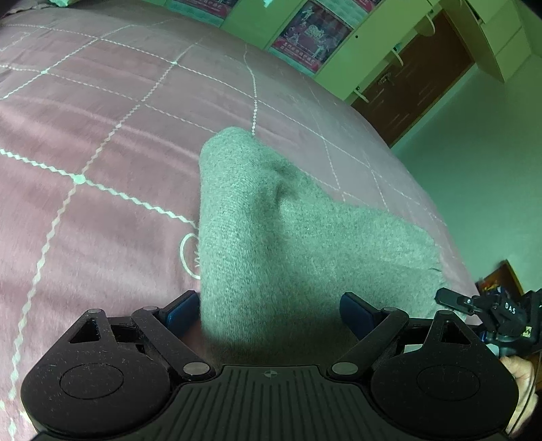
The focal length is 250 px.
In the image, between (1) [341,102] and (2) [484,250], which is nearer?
(1) [341,102]

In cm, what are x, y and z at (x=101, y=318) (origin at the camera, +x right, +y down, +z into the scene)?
(-6.5, 3.0, 7.5)

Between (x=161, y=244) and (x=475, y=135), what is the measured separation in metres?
3.066

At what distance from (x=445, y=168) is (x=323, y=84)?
163.9cm

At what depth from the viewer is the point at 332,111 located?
2.439ft

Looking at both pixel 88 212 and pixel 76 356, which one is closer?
pixel 76 356

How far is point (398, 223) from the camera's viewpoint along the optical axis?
0.801ft

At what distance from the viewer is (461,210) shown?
2012 mm

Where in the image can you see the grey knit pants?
[271, 237]

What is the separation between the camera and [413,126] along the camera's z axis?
2549mm

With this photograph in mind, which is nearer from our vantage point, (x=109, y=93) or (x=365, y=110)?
(x=109, y=93)

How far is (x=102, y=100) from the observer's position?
181 millimetres

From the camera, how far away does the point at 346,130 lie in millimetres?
665

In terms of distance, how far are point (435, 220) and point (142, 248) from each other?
0.842 meters

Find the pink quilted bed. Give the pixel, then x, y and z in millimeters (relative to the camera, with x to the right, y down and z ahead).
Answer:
[84,136], at (-150, -80, 146)

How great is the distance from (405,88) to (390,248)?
2.836m

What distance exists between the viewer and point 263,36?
130.8 centimetres

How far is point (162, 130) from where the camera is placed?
208 millimetres

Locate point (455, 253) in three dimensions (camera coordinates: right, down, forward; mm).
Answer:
(573, 53, 652)

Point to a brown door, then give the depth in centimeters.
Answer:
(413, 78), 203.0 centimeters
